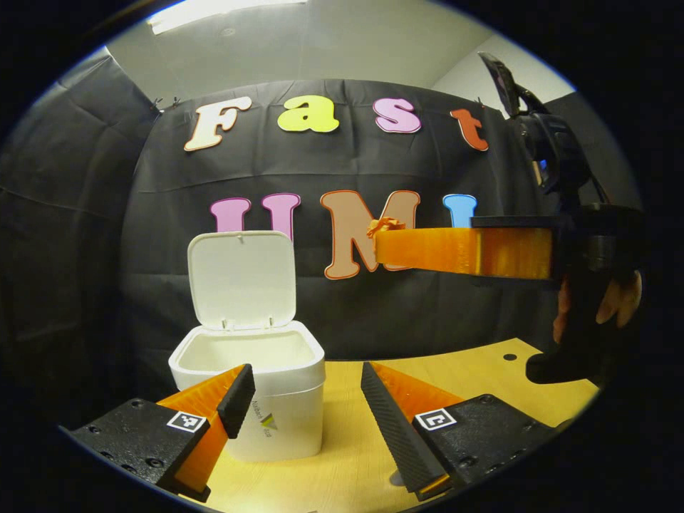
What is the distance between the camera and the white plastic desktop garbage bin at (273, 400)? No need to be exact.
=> 8 inches
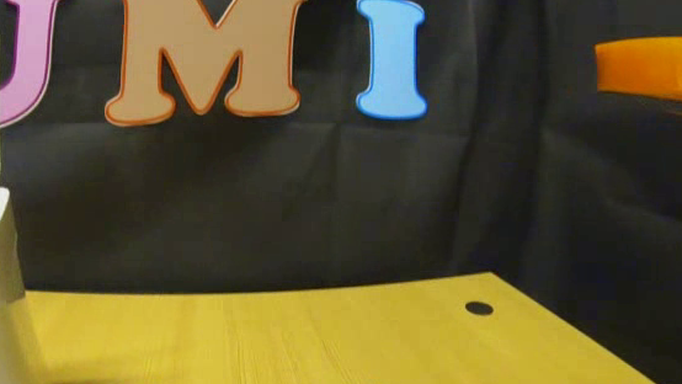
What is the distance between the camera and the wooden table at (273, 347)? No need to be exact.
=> 18 inches
